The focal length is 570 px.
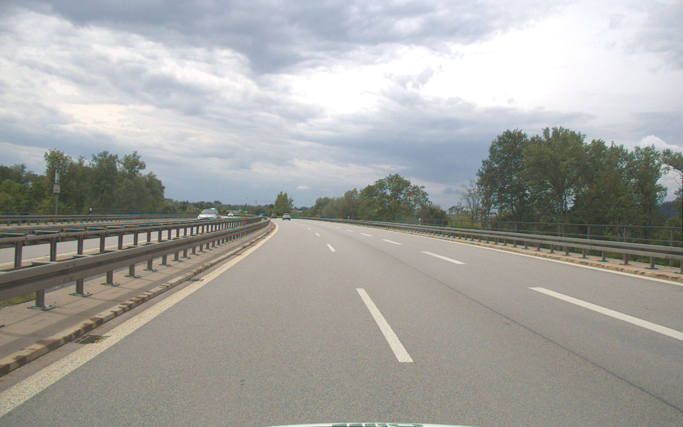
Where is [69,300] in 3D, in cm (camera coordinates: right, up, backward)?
(-421, -130, -870)

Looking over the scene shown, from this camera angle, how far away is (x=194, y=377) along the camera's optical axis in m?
5.44

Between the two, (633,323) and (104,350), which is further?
(633,323)

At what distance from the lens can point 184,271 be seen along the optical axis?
13874 millimetres

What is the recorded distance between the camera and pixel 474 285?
41.5 ft

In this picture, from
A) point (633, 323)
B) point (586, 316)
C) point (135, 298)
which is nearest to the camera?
point (633, 323)

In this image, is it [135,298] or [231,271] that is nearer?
[135,298]

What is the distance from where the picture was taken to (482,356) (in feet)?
20.8

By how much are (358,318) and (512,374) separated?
3179 millimetres

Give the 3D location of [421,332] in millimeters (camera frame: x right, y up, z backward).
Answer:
(966, -1529, -7496)

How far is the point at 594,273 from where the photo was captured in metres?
15.6

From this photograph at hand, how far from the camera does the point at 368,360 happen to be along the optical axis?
6065mm

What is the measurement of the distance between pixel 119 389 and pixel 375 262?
548 inches

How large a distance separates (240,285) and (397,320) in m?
4.77

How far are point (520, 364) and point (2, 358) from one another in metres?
5.16

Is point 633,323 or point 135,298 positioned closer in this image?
point 633,323

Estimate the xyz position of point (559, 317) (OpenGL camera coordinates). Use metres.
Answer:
(3.24, -1.56, -8.77)

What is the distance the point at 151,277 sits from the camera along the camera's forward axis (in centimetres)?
1224

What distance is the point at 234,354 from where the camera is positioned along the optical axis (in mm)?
6260

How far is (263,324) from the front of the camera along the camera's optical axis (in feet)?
26.1

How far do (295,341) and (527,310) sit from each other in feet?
14.6

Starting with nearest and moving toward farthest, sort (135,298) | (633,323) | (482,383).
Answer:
(482,383)
(633,323)
(135,298)

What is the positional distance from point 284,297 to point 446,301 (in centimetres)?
294
